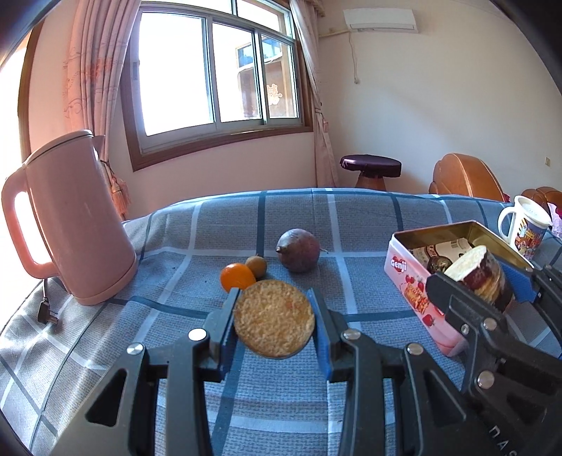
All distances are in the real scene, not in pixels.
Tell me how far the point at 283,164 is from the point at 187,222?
164.4 centimetres

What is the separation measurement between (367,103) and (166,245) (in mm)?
2465

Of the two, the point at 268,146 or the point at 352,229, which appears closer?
the point at 352,229

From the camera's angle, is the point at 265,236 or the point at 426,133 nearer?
the point at 265,236

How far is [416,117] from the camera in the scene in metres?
1.622

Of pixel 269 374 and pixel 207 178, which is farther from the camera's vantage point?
pixel 207 178

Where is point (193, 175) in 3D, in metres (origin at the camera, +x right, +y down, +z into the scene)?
(-0.466, -0.365, 1.125)

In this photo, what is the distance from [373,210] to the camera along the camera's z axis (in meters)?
0.295

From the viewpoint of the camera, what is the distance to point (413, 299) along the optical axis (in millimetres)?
181

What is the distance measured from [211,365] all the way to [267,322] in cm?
3.1

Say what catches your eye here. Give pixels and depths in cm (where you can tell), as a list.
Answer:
- purple passion fruit [298,250]: 23.3 cm
- pink kettle [72,224]
- stool [371,170]: 170.7 cm
- small brown fruit [255,266]: 24.7 cm

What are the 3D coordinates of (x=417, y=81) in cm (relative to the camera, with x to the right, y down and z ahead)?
(148.1, -165.4, 139.0)

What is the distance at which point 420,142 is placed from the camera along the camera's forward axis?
173.1cm

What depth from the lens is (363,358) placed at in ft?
0.208

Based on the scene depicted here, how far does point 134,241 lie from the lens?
34.0 cm

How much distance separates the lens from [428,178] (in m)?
1.857

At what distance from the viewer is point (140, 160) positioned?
83.7 centimetres

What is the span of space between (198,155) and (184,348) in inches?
49.07
